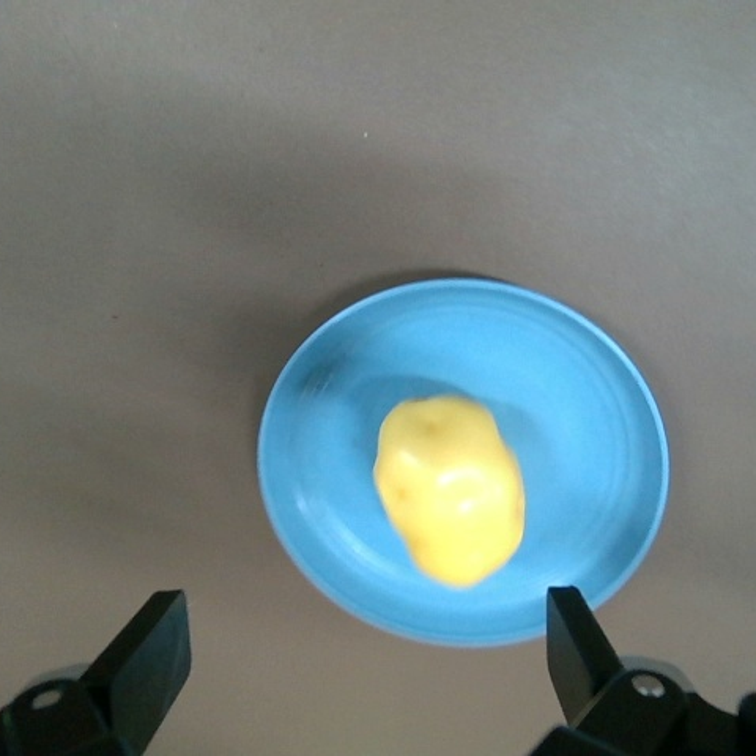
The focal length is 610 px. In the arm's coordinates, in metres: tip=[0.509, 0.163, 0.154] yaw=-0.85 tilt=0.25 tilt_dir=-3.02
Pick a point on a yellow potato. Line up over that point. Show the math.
Yellow potato: at (448, 481)
Where the gripper would land: (412, 452)
Offset right in the picture ~ 0.015 m
Offset up in the picture ~ -0.012 m
Picture right, in the arm's axes = (cos(yaw), sin(yaw)) = (cos(-0.85), sin(-0.85)) = (0.660, -0.751)
Picture up, in the arm's axes = (-sin(yaw), cos(yaw)) = (0.751, 0.660)
Move = offset right * picture right + offset up * picture up = 0.015 * (0.660, -0.751) + (-0.012) * (0.751, 0.660) = (0.001, -0.019) m
Target = tip + move = (0.509, 0.163) + (0.001, -0.019) = (0.510, 0.144) m
Distance to move = sqrt(0.001**2 + (-0.019)**2) = 0.019 m
Lined up before moving (within 0.02 m)? 0.019 < 0.02, so yes
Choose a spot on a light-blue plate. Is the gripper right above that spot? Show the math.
Light-blue plate: at (570, 402)
Where the gripper would land: (412, 452)
Offset right in the picture ~ 0.069 m
Offset up in the picture ~ 0.006 m
Picture right, in the arm's axes = (cos(yaw), sin(yaw)) = (cos(-0.85), sin(-0.85)) = (0.660, -0.751)
Picture up, in the arm's axes = (-sin(yaw), cos(yaw)) = (0.751, 0.660)
Move = offset right * picture right + offset up * picture up = 0.069 * (0.660, -0.751) + 0.006 * (0.751, 0.660) = (0.050, -0.048) m
Target = tip + move = (0.509, 0.163) + (0.050, -0.048) = (0.559, 0.115) m
Distance to move = sqrt(0.050**2 + (-0.048)**2) = 0.069 m
Lined up (within 0.02 m)? 0.069 >= 0.02, so no
